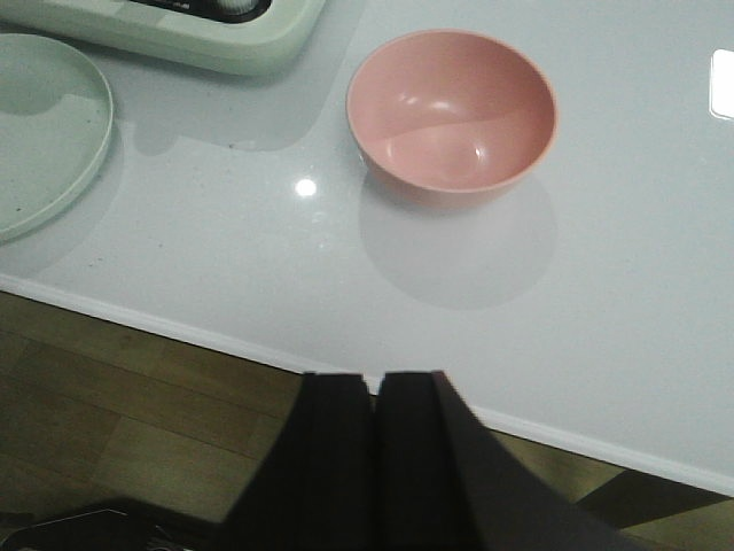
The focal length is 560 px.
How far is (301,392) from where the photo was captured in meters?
0.101

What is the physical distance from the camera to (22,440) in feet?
3.533

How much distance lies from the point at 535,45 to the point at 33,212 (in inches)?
15.89

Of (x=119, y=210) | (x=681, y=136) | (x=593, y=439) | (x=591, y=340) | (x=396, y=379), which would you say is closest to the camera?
(x=396, y=379)

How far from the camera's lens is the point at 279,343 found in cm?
34.8

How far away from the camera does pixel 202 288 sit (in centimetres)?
36.3

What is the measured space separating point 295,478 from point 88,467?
3.781 feet

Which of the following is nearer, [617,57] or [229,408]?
[617,57]

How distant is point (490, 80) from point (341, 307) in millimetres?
192

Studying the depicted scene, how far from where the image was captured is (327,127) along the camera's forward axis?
1.406ft

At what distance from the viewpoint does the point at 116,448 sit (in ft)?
3.521

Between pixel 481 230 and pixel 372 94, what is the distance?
11.7cm

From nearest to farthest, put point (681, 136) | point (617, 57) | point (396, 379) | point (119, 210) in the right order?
point (396, 379), point (119, 210), point (681, 136), point (617, 57)

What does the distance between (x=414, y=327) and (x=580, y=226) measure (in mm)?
139

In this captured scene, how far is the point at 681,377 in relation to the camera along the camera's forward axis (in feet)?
1.126

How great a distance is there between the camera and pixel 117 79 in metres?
0.443

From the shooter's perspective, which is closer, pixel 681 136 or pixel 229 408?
pixel 681 136

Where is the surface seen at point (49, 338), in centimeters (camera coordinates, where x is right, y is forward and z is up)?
(-64.2, 116.7, -15.5)

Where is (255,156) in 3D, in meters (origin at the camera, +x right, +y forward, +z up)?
(-0.079, 0.413, 0.077)

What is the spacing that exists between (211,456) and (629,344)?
0.903 meters

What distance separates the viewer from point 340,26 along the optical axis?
18.82 inches

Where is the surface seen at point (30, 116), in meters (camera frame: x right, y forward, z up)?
(-0.245, 0.419, 0.107)

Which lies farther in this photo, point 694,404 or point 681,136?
point 681,136
